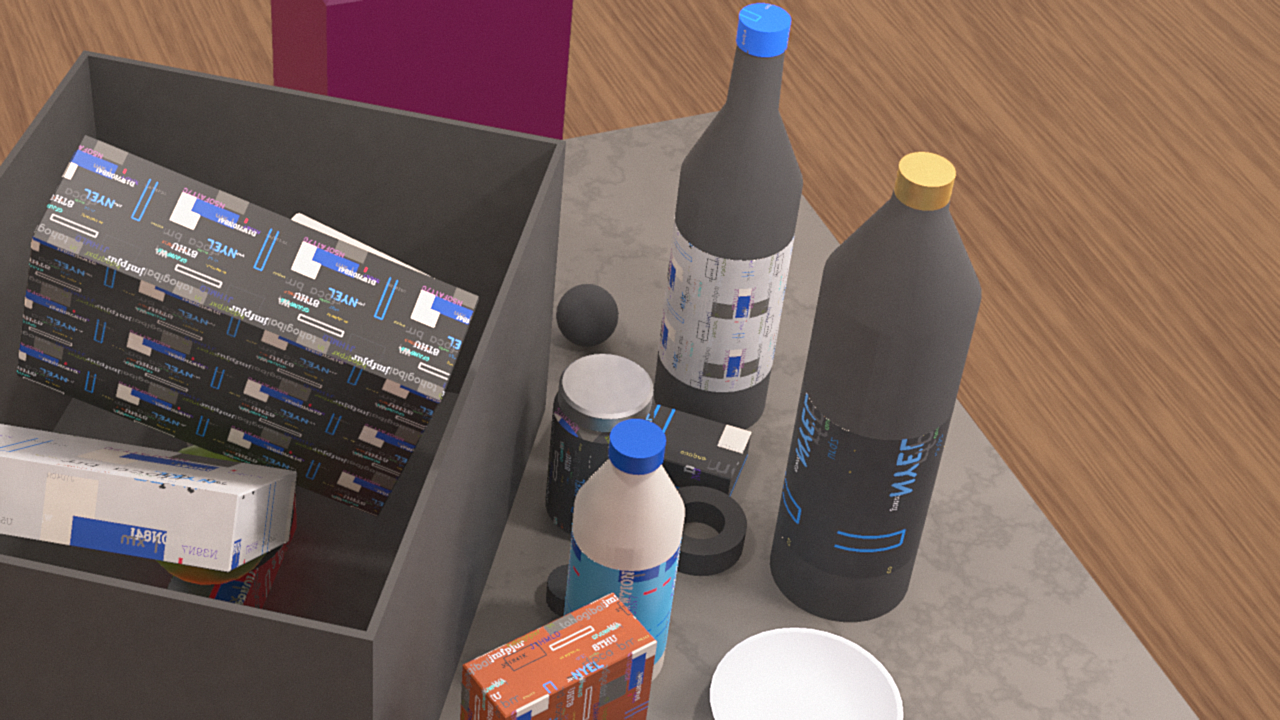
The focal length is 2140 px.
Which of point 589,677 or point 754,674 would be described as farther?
point 754,674

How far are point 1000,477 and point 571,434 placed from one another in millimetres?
309

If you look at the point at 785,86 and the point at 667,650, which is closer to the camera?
the point at 667,650

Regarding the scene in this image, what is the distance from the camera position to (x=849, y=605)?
4.224 ft

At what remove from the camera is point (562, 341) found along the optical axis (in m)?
1.47

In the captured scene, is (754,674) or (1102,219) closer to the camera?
(754,674)

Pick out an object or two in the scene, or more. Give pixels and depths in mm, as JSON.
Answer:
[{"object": "bottle", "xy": [732, 240], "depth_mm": 1299}]

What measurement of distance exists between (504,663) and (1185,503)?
1.77 metres

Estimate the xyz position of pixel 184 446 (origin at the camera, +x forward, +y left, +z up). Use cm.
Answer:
(135.6, 28.9, -5.5)

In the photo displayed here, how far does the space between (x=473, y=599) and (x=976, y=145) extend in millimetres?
2056

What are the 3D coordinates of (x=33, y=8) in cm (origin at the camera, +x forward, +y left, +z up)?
(322.5, 91.6, 53.1)

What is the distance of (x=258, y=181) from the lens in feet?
4.36

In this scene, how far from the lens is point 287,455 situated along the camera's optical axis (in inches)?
44.74

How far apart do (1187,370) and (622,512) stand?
1.83 metres

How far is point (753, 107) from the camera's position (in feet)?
4.13

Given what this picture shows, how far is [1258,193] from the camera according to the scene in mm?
3142

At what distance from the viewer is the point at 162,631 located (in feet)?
3.27

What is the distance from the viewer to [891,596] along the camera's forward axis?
1296 mm
